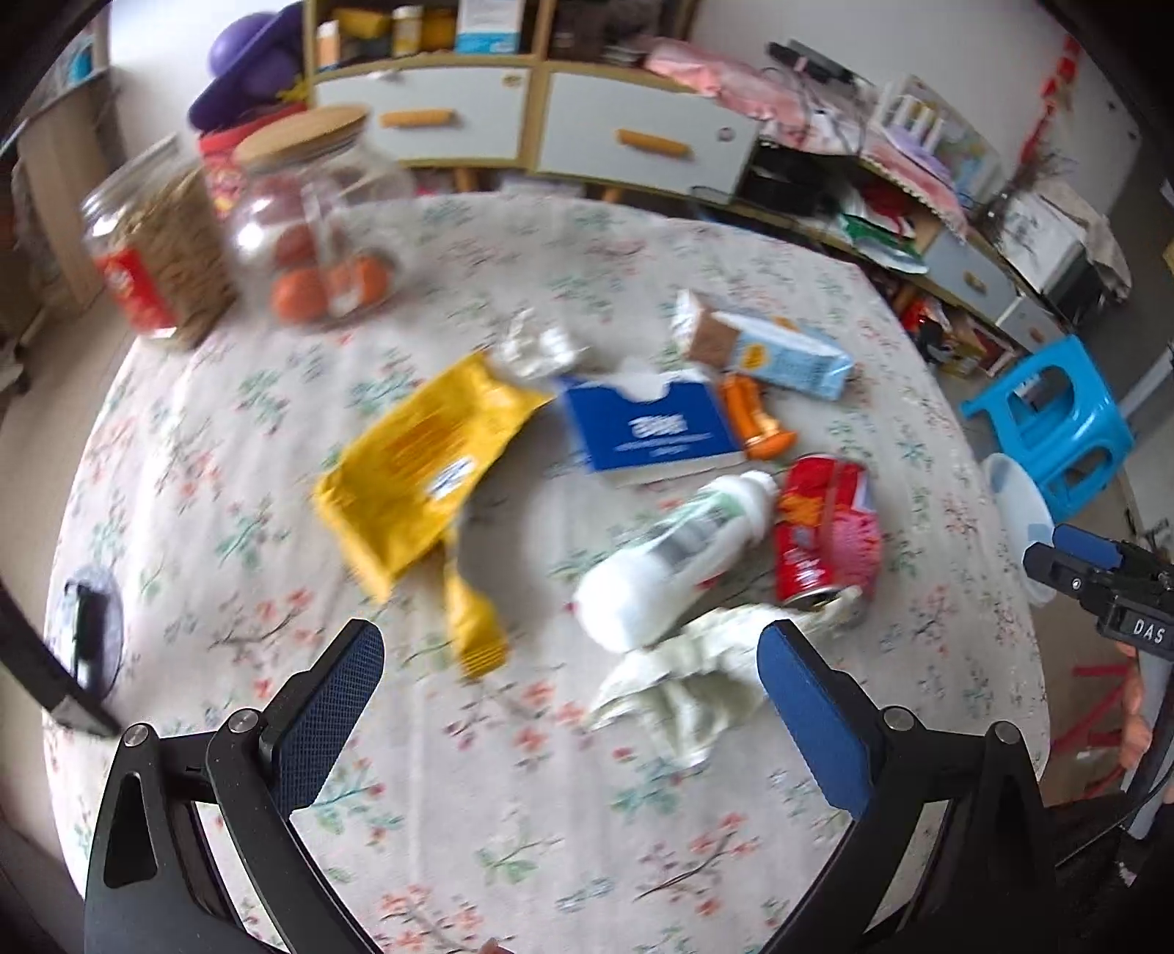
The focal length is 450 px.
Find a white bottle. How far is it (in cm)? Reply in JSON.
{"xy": [629, 597], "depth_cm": 15.9}
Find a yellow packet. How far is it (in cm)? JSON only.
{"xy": [397, 488], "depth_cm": 19.1}
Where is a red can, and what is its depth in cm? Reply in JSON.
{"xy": [829, 531], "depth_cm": 20.1}
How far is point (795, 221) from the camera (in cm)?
71.5
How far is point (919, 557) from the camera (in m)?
0.240
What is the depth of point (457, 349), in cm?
24.6
